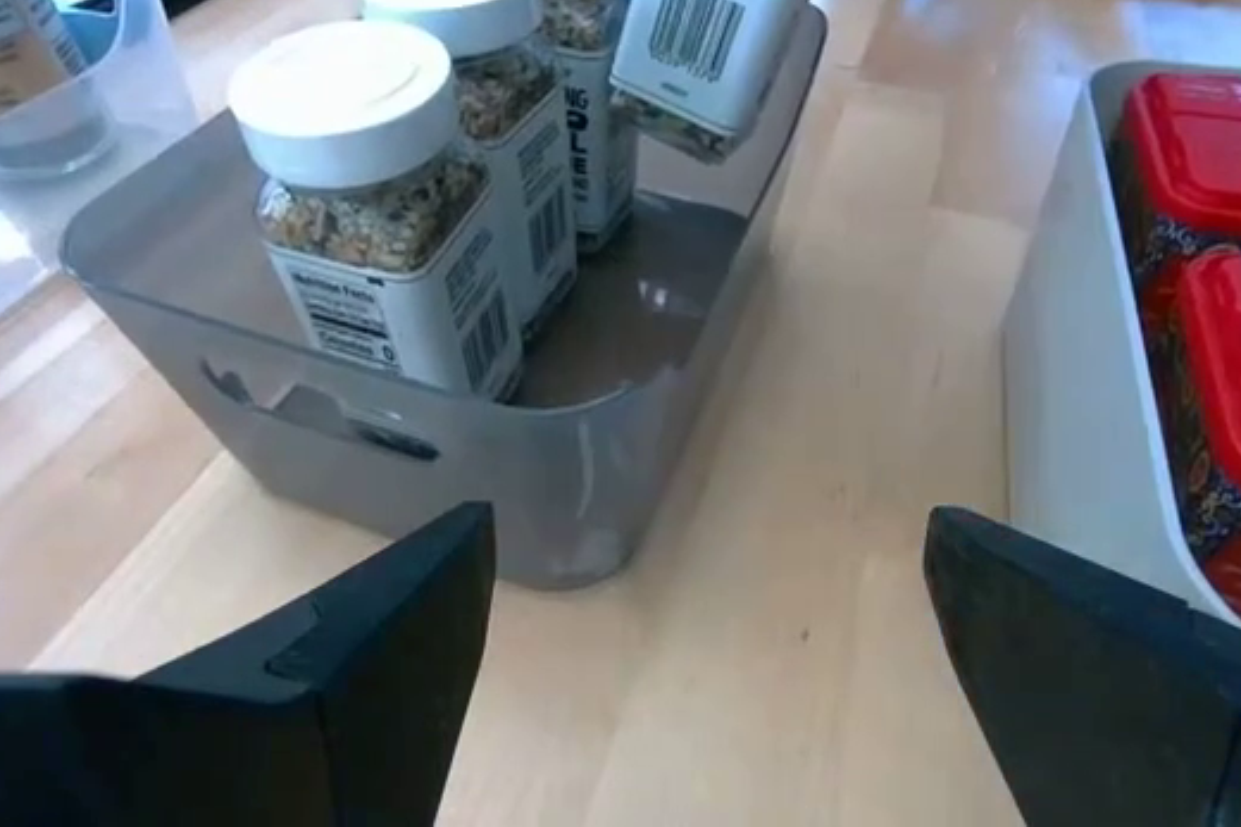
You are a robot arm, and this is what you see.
### Relative to the white round lid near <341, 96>, is the camera's pointing error a leftward one?
No

### To make the centring error on the white-lidded spice jar near <372, 210> worse, should the camera be rotated left or right?
Right

### If the labelled jar near <606, 203> tows the white-lidded spice jar near <372, 210> behind it, which way is the pair heading in the image, right or left?
Right

### If the white round lid and the labelled jar near <606, 203> were swept leftward together in the camera's view, which of the labelled jar near <606, 203> or the white round lid would be at the back, liable to be bumped from behind?
The labelled jar

### With one ping from a sonar on the camera, would it pick up the echo off the labelled jar near <606, 203> after the one off the white round lid?
Yes

### With two side-by-side cameras at this spot, which would have the bigger pixel offset between views: the white-lidded spice jar near <372, 210> or the labelled jar near <606, 203>?
The white-lidded spice jar

